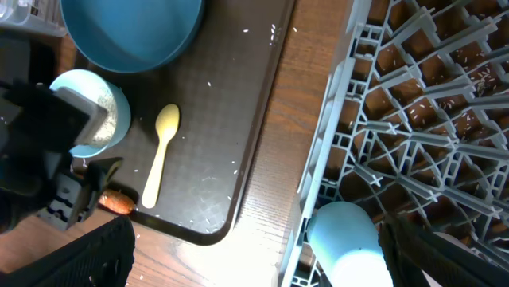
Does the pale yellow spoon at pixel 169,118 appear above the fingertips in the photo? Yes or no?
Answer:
Yes.
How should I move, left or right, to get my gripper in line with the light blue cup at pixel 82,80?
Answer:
Left.
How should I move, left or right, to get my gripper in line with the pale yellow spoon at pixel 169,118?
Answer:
Left.
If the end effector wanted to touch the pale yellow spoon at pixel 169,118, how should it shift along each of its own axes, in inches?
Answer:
Measured from the fingertips in the gripper's frame, the pale yellow spoon at pixel 169,118 lies 4.8 inches to the left, 2.0 inches down and 10.9 inches forward.
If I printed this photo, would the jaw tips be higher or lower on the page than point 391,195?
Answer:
In the photo, the jaw tips appear lower than point 391,195.
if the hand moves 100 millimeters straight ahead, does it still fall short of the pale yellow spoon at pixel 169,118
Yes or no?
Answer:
Yes
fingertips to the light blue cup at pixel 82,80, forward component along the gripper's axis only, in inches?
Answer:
The light blue cup at pixel 82,80 is 11.3 inches ahead.
